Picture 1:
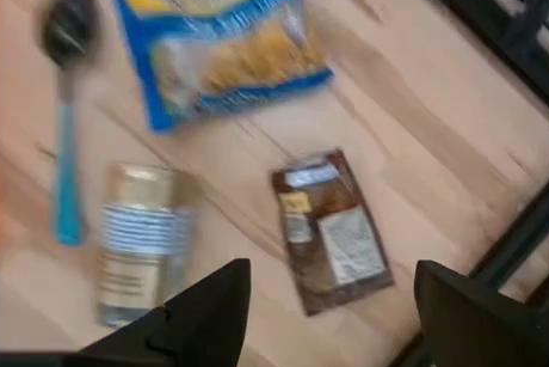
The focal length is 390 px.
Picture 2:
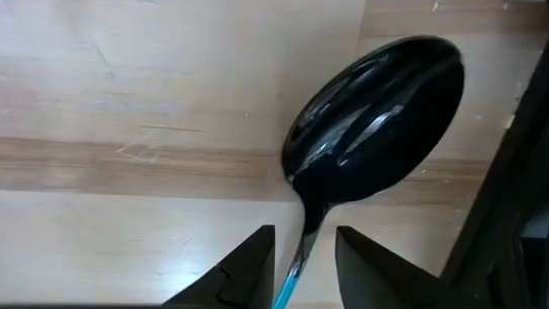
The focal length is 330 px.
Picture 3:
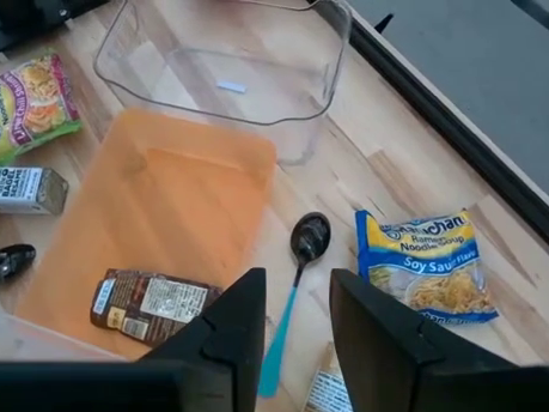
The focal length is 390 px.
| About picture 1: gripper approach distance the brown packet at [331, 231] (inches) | 8 |
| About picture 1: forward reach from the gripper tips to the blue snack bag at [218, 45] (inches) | 7 |
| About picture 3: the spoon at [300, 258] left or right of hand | right |
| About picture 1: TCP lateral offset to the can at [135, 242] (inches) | 5 left |
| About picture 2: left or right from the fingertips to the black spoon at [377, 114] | right |
